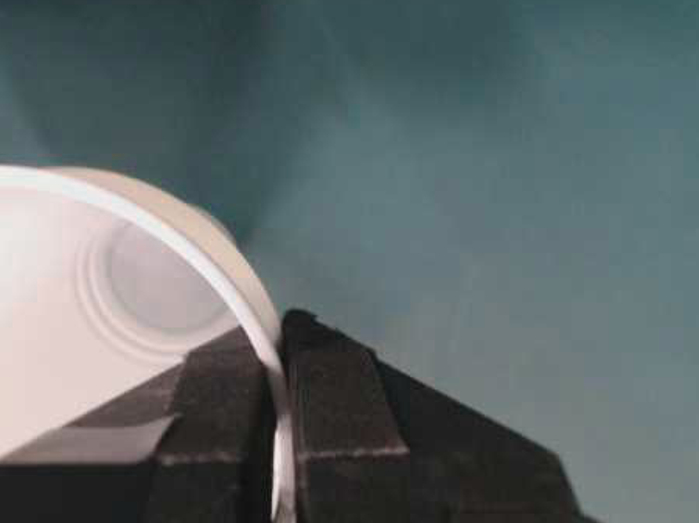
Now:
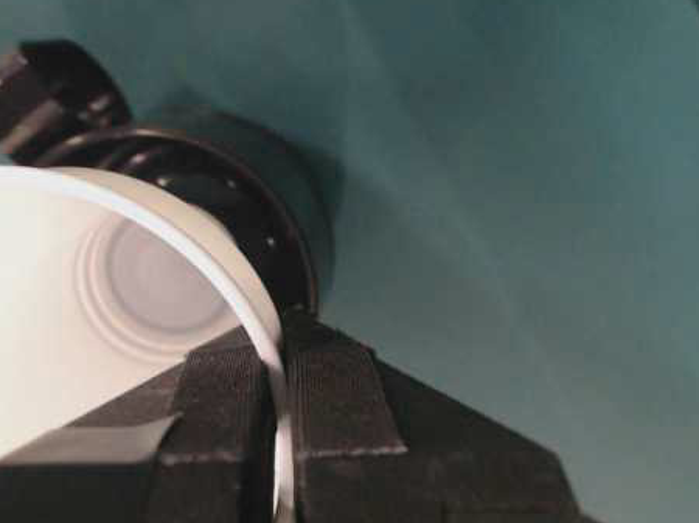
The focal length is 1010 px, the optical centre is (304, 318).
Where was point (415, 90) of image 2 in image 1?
out of view
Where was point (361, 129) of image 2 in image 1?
out of view
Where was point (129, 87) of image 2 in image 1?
out of view
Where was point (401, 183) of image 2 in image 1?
out of view
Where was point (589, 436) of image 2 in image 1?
[406, 114]
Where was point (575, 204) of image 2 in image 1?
out of view
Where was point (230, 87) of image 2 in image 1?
out of view
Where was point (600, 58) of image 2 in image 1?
out of view
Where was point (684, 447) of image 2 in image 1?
[529, 120]
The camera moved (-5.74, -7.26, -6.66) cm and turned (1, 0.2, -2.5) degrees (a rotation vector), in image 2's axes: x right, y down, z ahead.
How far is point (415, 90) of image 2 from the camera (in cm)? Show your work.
In image 1: out of view, so can't triangulate
Depth: about 26.2 cm
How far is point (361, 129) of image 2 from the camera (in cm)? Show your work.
In image 1: out of view, so can't triangulate
Depth: about 26.6 cm
